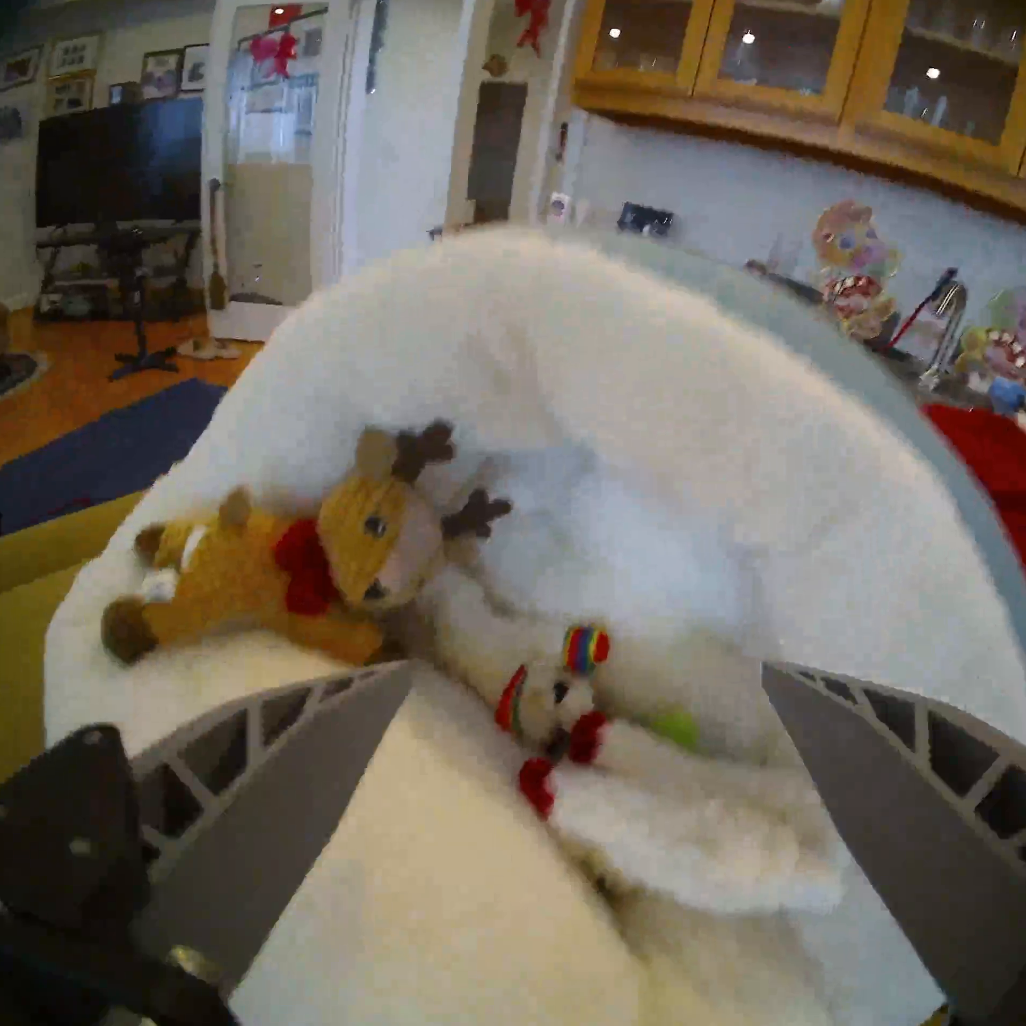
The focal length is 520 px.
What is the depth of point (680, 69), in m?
1.259
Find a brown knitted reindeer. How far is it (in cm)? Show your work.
Location: (303, 579)
Opposite edges: (116, 656), (485, 493)
Size in pixels = √((485 - 116)² + (656 - 493)²) = 403 px
Real size ≈ 20.6 cm
Distance = focal length × real size / size in pixels = 520 × 20.6 / 403 = 26.6 cm
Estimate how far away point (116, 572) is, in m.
0.251
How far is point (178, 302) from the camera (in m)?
3.088
